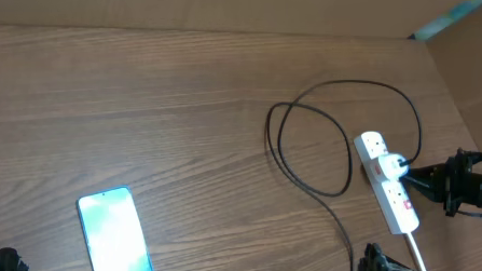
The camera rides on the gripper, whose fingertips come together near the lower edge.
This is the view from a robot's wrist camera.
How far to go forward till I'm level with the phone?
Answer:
29.8 centimetres
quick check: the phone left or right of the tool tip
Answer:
left
